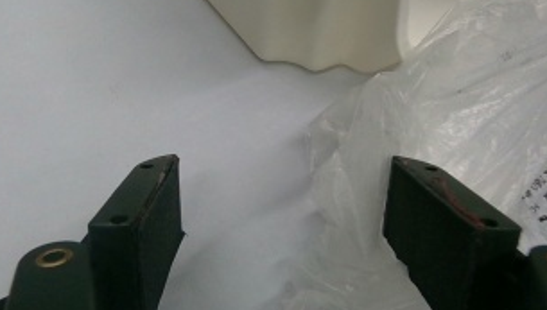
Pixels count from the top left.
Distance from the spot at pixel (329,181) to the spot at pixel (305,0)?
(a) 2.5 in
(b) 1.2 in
a

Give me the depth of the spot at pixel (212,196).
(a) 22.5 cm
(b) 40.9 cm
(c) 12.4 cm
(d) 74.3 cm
c

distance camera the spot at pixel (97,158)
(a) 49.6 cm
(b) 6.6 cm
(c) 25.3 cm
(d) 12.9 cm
d

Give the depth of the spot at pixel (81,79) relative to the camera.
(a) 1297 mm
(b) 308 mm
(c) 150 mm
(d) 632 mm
c

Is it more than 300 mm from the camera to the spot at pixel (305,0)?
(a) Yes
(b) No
b

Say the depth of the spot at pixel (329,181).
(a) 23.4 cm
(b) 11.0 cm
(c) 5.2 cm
b

